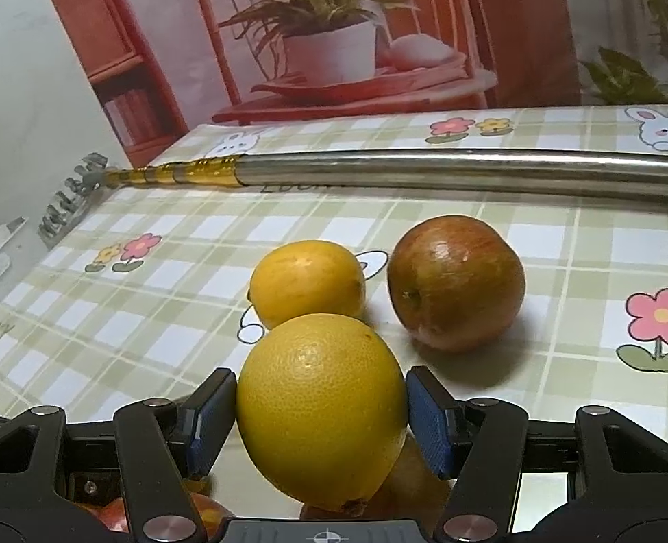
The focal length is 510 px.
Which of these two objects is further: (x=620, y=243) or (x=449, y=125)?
(x=449, y=125)

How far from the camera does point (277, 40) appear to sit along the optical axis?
2.328ft

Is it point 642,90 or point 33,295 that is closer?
point 33,295

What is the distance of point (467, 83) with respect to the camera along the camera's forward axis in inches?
25.72

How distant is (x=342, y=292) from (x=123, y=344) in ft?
0.591

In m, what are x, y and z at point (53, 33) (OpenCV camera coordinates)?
(-0.766, -0.646, 1.143)

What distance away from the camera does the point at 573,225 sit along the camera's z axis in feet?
0.963

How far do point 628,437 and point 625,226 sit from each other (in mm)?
239

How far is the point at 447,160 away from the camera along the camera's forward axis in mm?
351

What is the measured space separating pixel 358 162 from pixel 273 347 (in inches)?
11.05

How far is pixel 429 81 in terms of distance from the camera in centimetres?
67.0

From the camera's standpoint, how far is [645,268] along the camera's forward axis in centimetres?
24.7

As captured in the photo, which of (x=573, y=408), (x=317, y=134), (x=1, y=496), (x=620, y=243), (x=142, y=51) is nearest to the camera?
(x=1, y=496)

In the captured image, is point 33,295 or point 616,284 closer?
point 616,284

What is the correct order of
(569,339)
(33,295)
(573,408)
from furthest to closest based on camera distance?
(33,295), (569,339), (573,408)

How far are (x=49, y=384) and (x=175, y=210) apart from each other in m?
0.223

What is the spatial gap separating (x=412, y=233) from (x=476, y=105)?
1.636 feet

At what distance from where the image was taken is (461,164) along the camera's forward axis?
346mm

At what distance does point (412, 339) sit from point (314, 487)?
0.495ft

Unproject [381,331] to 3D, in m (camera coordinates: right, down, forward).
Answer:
(0.026, 0.033, 0.280)

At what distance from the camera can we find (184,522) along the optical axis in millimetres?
59

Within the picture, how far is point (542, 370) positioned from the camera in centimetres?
22.5

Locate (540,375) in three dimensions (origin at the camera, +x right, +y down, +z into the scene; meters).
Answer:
(0.096, 0.049, 0.223)
